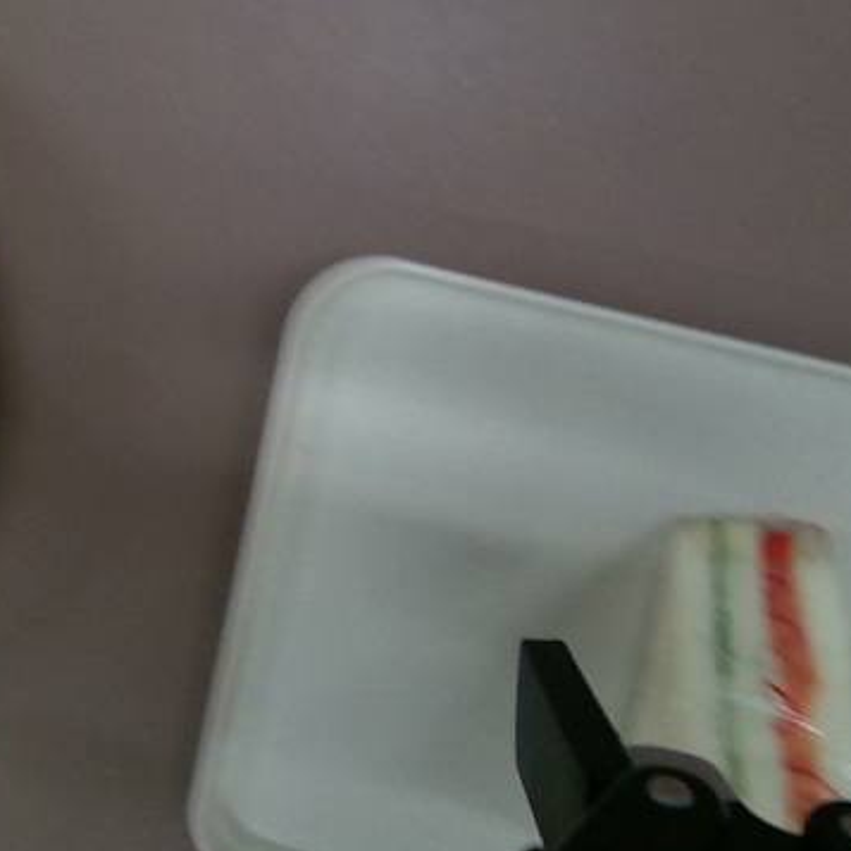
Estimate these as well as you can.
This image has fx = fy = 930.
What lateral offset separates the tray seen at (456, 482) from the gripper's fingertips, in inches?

right 2.4

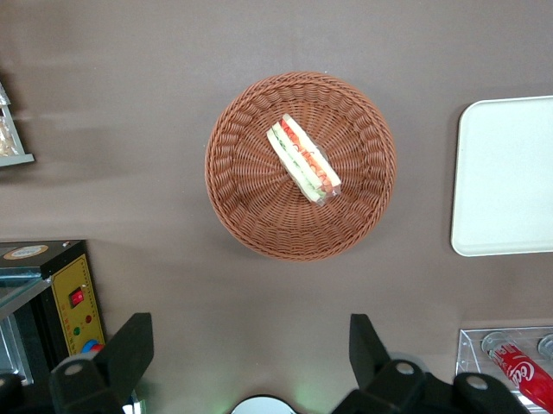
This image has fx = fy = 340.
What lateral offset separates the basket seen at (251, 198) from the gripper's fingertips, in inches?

left 1.3

